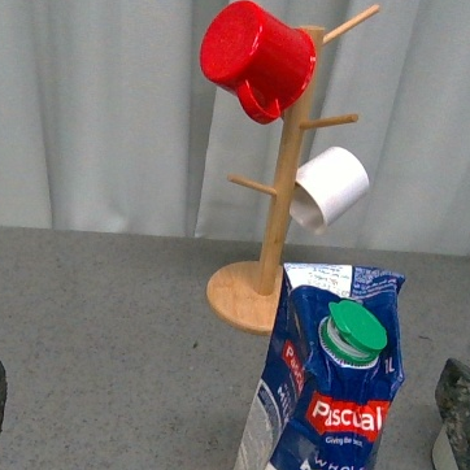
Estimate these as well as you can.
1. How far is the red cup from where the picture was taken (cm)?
38.9
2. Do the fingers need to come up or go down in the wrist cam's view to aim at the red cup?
up
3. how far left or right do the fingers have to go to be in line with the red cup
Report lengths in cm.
6.0 right
